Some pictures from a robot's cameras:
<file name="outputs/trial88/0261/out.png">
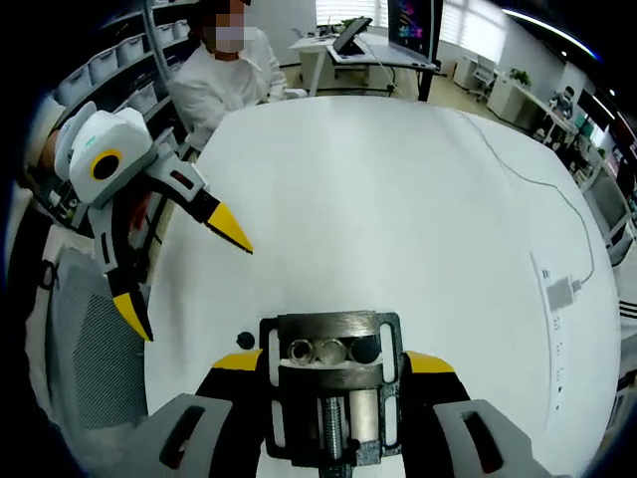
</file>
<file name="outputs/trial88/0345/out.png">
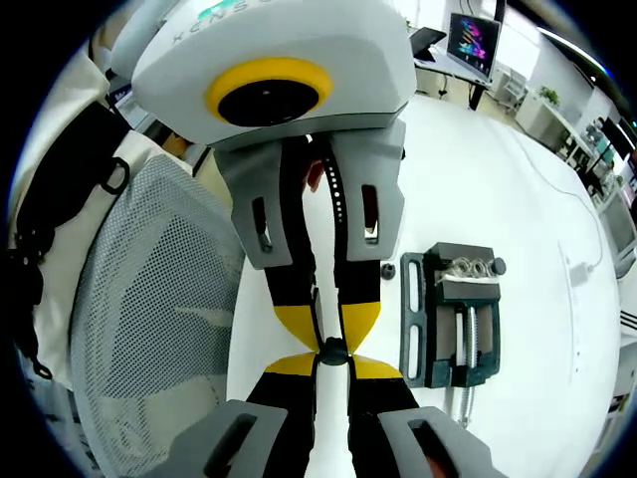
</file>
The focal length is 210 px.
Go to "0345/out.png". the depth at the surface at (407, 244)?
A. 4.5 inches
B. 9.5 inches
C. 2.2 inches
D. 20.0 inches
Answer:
B
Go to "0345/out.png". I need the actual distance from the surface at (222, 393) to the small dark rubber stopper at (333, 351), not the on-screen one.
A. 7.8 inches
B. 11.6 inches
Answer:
A
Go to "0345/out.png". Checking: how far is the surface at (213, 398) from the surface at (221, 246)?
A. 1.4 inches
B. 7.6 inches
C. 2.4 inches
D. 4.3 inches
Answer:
B
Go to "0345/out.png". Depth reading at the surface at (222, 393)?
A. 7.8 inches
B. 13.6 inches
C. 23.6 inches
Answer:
A
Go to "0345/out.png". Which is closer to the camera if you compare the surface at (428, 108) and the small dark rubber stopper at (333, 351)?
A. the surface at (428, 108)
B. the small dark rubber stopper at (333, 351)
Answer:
B
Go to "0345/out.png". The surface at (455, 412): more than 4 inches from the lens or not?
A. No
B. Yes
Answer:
B
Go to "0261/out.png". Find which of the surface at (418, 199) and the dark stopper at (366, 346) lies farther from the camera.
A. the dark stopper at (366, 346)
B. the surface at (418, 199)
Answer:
B
